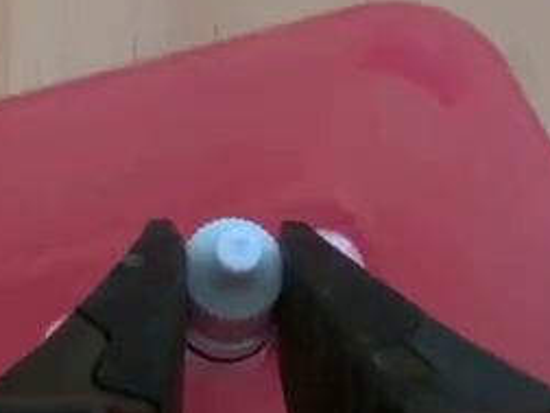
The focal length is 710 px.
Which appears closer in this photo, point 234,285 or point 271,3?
point 234,285

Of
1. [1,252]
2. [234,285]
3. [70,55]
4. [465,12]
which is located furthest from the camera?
[465,12]

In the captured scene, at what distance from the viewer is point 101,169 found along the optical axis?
18.1 centimetres

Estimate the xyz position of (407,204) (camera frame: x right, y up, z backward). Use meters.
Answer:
(0.033, 0.001, -0.188)

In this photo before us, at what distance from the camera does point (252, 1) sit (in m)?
0.207

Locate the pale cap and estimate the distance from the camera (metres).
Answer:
[230,263], 0.095 metres

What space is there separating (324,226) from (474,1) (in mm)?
87

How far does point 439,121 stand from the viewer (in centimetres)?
19.9

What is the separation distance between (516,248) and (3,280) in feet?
0.417

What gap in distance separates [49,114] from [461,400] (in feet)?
0.492

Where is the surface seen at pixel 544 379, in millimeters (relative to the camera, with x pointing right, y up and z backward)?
(61, -39, -177)

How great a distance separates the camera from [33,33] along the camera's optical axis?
0.195 meters

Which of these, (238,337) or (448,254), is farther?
(448,254)

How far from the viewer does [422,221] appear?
0.614 ft

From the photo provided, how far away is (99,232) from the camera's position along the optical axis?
0.573ft

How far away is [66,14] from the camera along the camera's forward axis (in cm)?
19.8

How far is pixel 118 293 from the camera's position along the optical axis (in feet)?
0.263

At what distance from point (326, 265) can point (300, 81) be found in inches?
4.46
